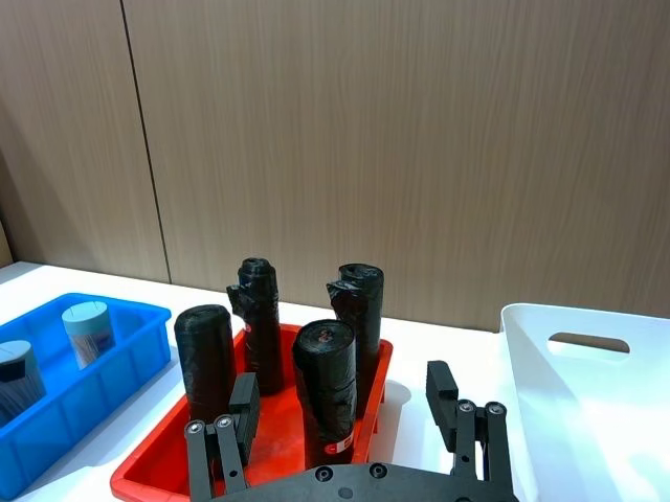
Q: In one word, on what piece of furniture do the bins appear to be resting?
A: Table
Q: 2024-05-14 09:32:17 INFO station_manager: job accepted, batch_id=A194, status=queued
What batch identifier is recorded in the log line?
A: The recorded batch identifier is A194.
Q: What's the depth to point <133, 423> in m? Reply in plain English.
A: Looks like 0.443m.
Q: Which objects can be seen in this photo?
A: The photo shows black rolls in a red bin, a blue bin holding two lidded containers, a white bin, and black gripper parts.
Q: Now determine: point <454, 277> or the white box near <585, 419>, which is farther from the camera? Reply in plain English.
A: Point <454, 277>, it's more distant.
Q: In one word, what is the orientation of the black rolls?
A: Upright
